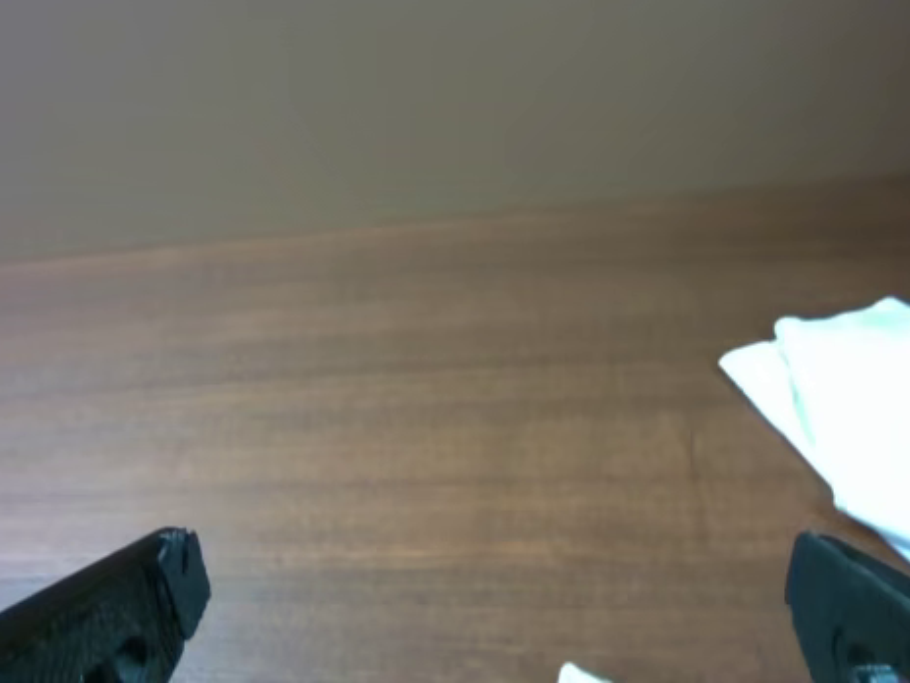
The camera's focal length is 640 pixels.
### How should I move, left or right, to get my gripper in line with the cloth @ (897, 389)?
Right.

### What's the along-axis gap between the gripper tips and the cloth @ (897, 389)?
About 243mm.

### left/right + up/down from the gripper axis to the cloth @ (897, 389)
Right: 227mm; down: 110mm.

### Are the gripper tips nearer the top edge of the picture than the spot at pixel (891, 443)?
No.

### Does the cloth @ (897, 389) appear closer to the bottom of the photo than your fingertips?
No.

